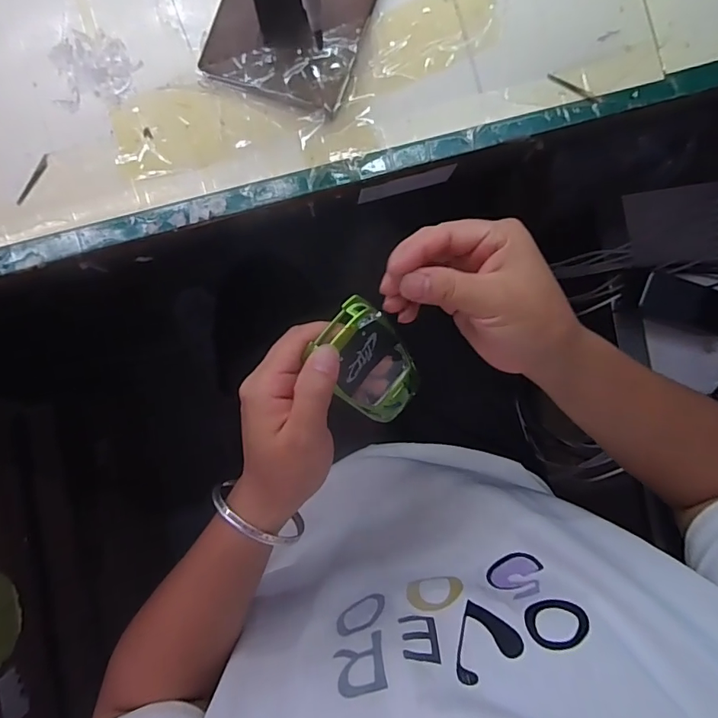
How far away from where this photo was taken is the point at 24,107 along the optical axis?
0.33 m

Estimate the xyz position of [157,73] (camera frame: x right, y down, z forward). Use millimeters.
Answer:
(-144, -203, 335)

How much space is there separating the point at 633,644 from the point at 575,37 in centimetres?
39.1

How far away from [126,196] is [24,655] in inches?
22.13

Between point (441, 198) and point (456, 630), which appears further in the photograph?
point (441, 198)

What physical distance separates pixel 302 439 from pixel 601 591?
191 mm

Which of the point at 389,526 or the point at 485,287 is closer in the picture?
the point at 485,287

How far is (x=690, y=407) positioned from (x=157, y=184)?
0.39 metres

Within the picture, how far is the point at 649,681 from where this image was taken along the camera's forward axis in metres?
0.22

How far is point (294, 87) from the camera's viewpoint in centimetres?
33.1

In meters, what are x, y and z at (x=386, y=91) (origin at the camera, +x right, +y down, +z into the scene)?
(0.020, -0.193, 0.337)

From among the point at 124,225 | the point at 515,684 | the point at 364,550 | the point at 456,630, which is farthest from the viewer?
the point at 364,550

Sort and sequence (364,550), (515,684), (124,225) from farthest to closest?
(364,550) → (124,225) → (515,684)

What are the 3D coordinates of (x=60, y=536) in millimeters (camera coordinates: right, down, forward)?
(-444, 263, 698)

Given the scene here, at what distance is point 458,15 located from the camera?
0.34 m

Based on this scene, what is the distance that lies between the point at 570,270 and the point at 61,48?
2.090ft

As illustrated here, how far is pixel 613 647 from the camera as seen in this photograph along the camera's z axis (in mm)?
233

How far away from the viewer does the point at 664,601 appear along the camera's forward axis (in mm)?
248

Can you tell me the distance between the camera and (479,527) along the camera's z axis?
13.84 inches

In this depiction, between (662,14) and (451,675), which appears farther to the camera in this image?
(662,14)

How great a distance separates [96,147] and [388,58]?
0.716 feet

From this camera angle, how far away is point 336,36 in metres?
0.33

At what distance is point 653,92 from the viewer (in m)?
0.35
